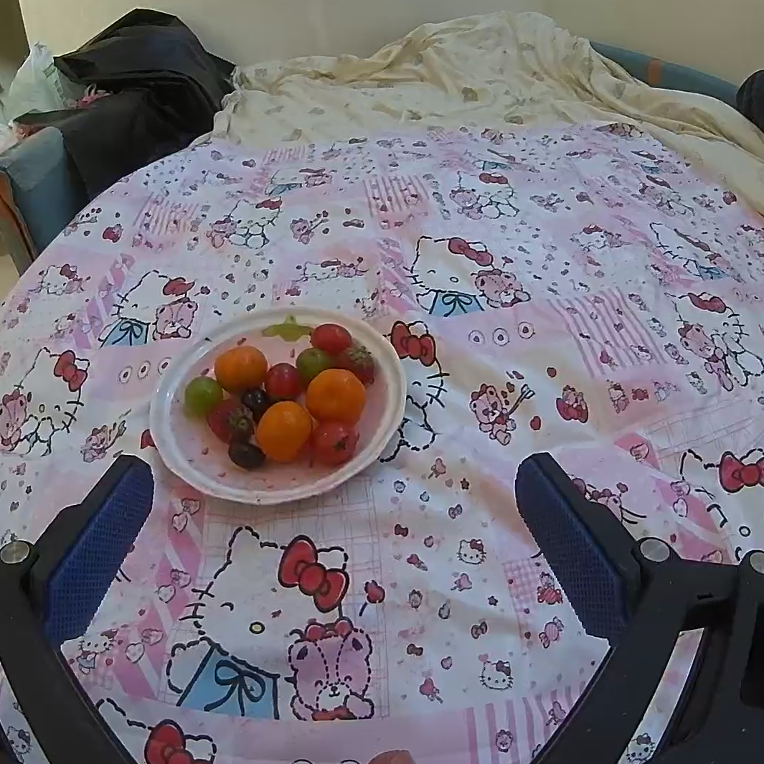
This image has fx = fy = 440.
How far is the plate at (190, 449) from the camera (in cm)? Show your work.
True size ≈ 19.7 cm
Edges: (152, 437), (404, 374)
Apparent size = sqrt((404 - 152)^2 + (437 - 374)^2) = 260 px
Depth = focal length * true size / apparent size = 440 * 19.7 / 260 = 33.3 cm
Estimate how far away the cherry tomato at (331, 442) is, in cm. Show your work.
True size ≈ 3.1 cm
Edges: (312, 442), (357, 442)
Apparent size = 357 - 312 = 45 px
Depth = focal length * true size / apparent size = 440 * 3.1 / 45 = 30.3 cm
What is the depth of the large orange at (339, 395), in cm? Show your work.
True size ≈ 4.3 cm
Edges: (306, 392), (365, 399)
Apparent size = sqrt((365 - 306)^2 + (399 - 392)^2) = 59 px
Depth = focal length * true size / apparent size = 440 * 4.3 / 59 = 32.1 cm
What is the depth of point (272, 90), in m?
1.276
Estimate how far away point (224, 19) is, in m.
1.259
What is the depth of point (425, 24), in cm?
129.4
